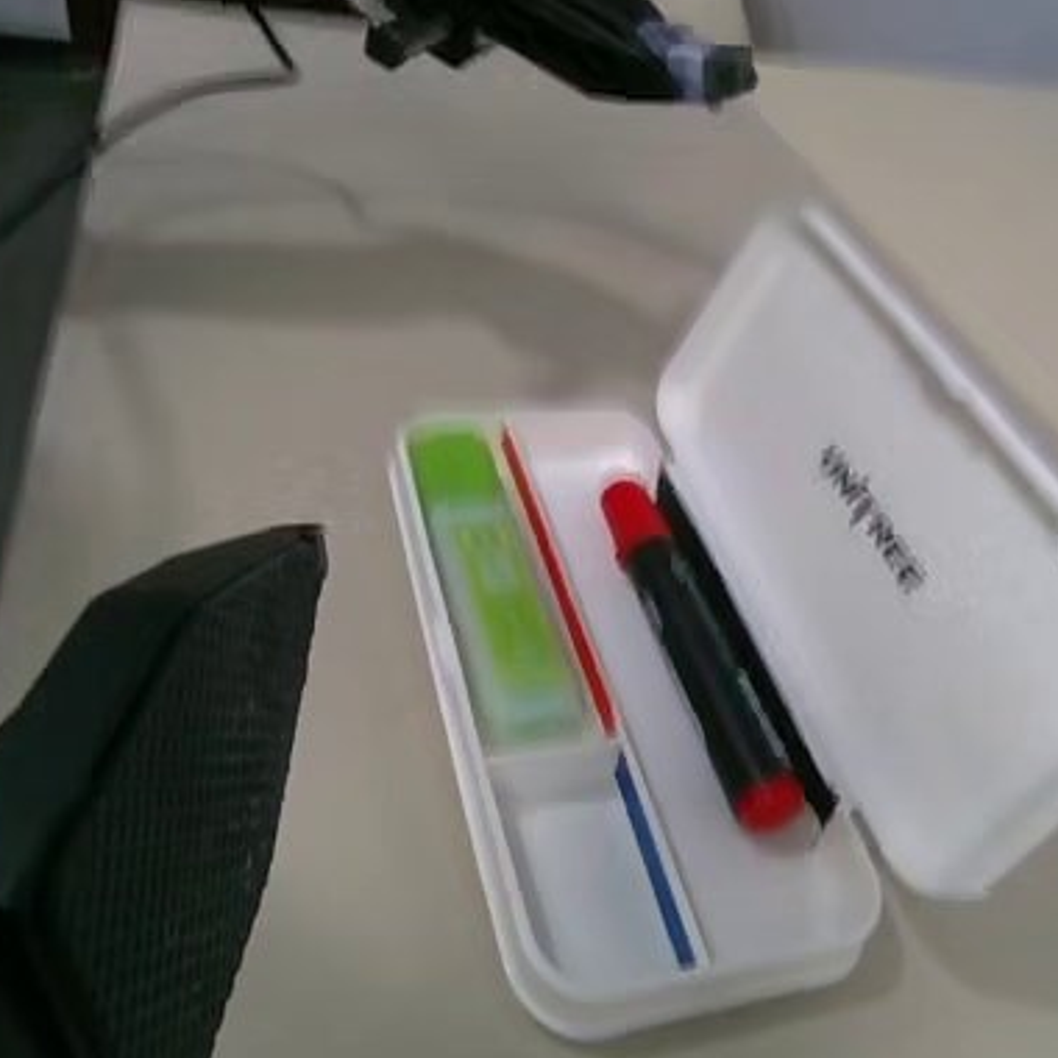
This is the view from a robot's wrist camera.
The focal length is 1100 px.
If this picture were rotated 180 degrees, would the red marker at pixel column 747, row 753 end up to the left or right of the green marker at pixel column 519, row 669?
left
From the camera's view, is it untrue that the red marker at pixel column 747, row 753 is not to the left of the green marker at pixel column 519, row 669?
no
